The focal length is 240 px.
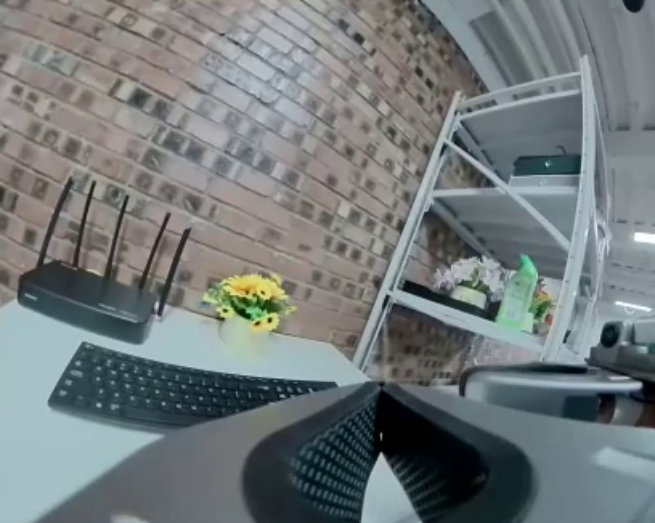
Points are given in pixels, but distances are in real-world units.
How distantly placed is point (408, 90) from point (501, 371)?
107.6 cm

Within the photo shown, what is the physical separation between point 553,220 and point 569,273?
13.12 inches

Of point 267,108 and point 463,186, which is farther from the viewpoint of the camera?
point 463,186

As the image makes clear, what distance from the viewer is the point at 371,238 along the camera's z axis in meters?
0.86

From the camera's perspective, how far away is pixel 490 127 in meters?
0.84

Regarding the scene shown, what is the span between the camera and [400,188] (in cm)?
88.1

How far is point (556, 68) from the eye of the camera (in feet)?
2.59

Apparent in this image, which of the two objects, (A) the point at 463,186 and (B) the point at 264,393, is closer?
(B) the point at 264,393

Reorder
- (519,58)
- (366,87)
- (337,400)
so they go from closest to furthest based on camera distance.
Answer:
(337,400) < (366,87) < (519,58)

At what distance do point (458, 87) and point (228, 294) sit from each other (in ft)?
4.44

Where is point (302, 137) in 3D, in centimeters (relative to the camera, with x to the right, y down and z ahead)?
(-8.4, -37.4, 69.5)

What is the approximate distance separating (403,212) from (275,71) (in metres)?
0.66

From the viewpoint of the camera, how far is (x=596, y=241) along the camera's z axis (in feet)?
1.59

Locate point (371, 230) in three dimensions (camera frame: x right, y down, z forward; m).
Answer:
(0.156, -0.113, 0.853)

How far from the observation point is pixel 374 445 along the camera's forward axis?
0.10 m

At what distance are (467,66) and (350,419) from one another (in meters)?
1.61

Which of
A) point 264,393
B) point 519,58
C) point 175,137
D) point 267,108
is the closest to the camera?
point 264,393

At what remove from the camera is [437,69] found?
878 mm

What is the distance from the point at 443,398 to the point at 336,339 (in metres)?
0.80

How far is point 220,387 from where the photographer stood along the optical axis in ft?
1.08

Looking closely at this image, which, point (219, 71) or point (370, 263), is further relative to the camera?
point (370, 263)

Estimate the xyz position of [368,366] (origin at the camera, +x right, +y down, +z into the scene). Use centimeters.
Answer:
(15.9, 43.8, 94.5)

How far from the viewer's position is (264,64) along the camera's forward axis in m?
0.60
